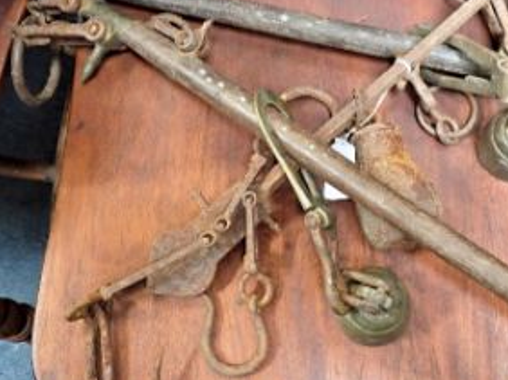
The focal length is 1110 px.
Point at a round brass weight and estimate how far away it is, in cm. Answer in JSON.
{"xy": [382, 319], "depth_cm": 83.3}
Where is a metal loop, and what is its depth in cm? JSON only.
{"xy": [281, 157], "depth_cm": 81.1}
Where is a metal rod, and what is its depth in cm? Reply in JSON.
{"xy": [379, 87], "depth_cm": 86.0}
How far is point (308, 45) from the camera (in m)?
0.93
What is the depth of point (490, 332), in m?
0.85
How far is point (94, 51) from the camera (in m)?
0.91
